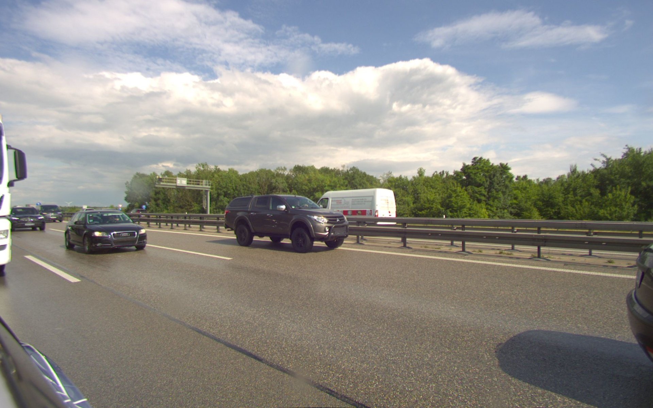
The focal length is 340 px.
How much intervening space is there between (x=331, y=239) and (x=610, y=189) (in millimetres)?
55279

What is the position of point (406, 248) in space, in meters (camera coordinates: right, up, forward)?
(2.90, -1.50, 11.51)

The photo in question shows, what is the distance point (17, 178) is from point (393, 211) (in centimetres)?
1354

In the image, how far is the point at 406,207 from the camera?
1595cm

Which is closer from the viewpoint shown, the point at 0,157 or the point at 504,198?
the point at 0,157

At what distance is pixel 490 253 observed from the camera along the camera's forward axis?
33.0 ft

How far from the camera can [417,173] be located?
214 feet

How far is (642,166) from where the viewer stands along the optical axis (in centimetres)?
4098

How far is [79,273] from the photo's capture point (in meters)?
7.66

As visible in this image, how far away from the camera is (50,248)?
41.7ft

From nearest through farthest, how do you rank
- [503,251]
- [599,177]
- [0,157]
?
[0,157] → [503,251] → [599,177]

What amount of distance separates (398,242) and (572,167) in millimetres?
51378

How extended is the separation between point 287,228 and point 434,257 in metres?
4.52

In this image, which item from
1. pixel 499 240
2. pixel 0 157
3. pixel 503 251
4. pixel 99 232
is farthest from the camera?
pixel 99 232

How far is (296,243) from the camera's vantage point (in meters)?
10.7

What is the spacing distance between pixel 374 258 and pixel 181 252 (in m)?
6.12

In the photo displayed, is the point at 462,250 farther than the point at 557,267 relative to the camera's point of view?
Yes

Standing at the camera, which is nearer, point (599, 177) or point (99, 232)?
point (99, 232)

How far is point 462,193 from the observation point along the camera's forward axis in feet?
162

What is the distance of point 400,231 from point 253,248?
508cm

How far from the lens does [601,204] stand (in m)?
42.2

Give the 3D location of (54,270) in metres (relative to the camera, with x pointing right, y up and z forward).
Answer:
(-6.34, -1.57, 8.08)

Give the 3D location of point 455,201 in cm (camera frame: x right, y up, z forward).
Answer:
(1898, 26, 4800)
